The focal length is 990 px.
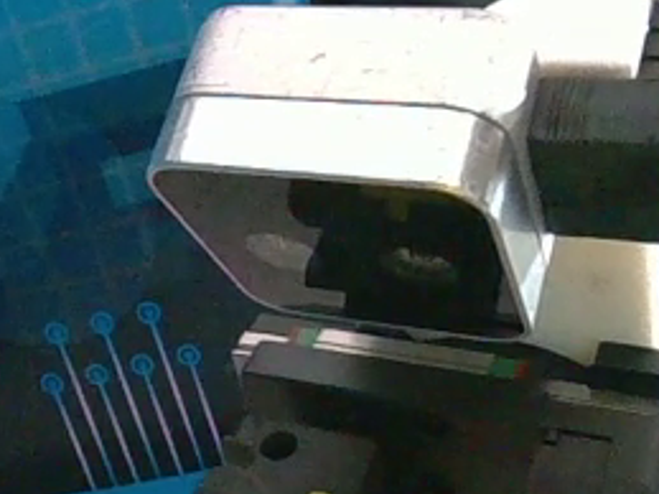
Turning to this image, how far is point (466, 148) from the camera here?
10.3 centimetres

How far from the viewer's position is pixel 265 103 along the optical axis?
116mm

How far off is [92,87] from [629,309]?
0.559 meters

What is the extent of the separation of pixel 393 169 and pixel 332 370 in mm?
61

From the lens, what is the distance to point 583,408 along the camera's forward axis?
147 mm

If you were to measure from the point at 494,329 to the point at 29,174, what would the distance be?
592 mm

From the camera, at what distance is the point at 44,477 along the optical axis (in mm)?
768

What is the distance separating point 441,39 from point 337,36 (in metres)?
0.013

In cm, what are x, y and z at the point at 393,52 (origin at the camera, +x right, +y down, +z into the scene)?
(0.7, -2.1, 11.2)

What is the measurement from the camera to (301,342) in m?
0.167

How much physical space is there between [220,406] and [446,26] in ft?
2.128

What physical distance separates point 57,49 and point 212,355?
23.6 centimetres

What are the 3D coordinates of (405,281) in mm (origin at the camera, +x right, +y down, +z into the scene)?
(10, 5, 135)

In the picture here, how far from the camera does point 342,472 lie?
0.493ft

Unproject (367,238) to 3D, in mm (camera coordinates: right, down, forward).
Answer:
(5, -1, 124)

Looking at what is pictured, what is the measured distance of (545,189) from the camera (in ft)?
0.380

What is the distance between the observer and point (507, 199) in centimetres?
10.9

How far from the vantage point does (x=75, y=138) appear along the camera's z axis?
0.677m
